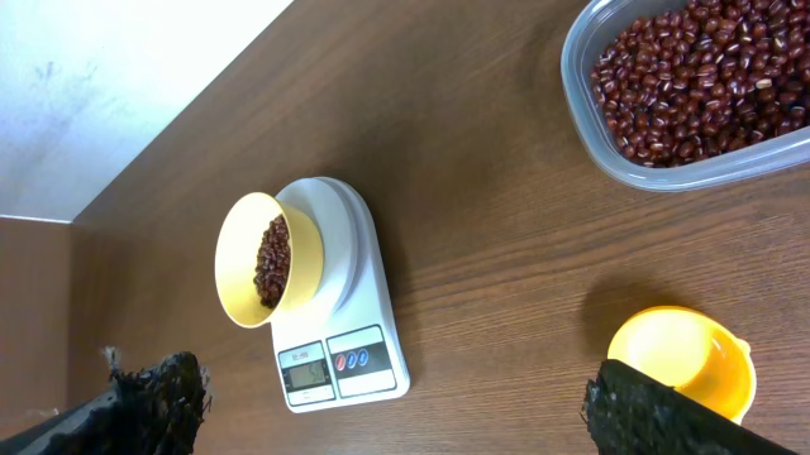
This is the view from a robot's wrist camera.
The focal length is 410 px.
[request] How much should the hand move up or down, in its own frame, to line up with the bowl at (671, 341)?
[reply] Down: 81 millimetres
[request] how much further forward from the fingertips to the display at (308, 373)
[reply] 229 millimetres
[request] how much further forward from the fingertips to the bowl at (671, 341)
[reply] 109 millimetres
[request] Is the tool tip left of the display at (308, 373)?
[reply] Nope
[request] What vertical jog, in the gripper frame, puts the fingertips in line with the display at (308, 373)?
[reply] Down: 222 millimetres
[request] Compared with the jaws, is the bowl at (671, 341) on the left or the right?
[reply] Right
